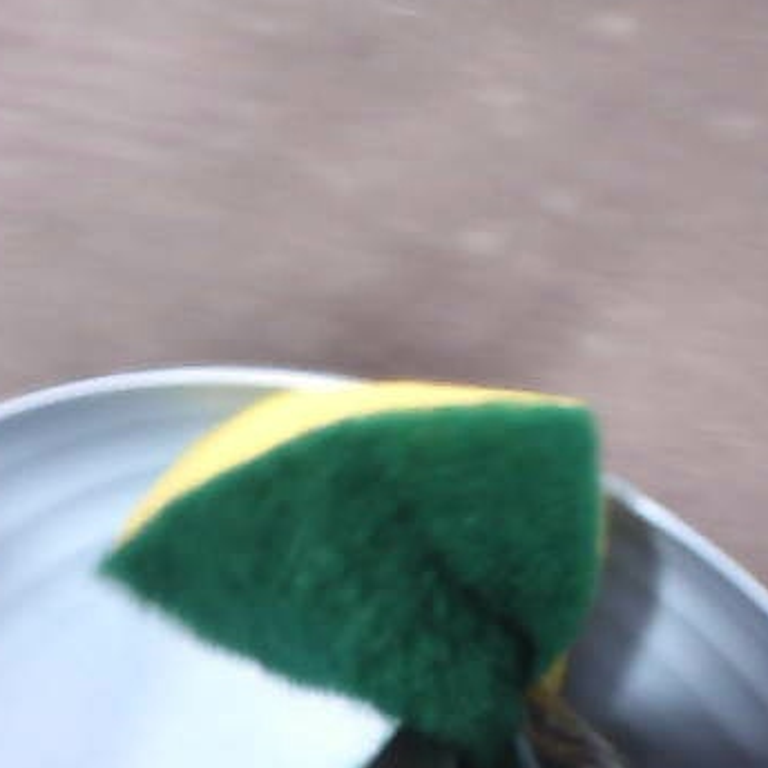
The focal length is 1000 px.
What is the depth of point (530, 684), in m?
0.122
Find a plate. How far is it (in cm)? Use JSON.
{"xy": [39, 742], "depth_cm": 20.6}
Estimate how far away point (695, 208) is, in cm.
41.9
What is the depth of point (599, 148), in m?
0.438
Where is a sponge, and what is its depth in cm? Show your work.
Position in the image: (387, 541)
Endpoints: (303, 681), (435, 386)
Size in the image = sqrt((435 - 303)^2 + (681 - 386)^2) = 323 px
Physical size: about 3.7 cm
Distance from the camera = focal length * physical size / size in the image = 1000 * 3.7 / 323 = 11.5 cm
